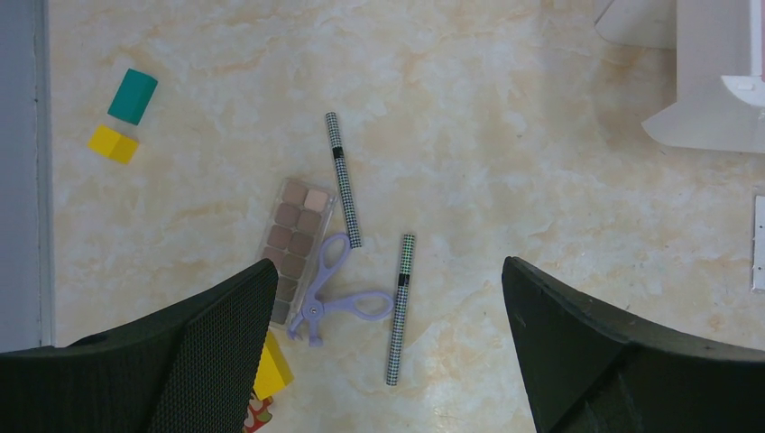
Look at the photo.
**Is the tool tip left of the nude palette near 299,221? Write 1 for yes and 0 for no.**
0

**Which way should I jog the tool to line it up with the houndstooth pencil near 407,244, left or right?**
Right.

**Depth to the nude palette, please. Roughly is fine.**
Approximately 36cm.

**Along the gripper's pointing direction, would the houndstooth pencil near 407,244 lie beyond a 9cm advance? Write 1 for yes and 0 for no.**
1

